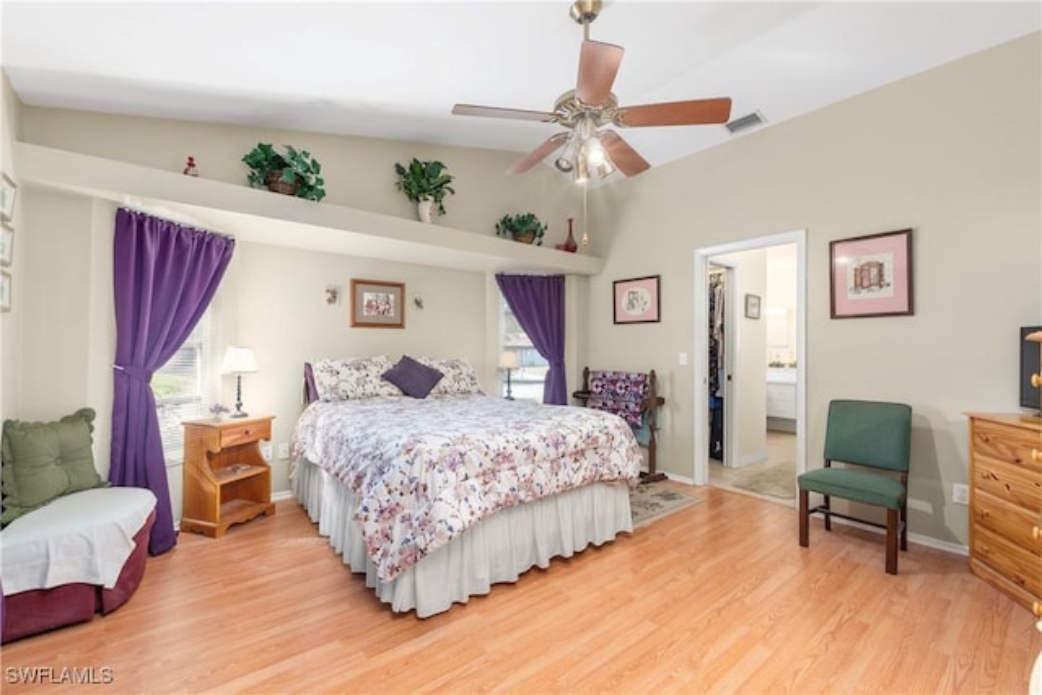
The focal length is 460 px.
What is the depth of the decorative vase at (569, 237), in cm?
496.5
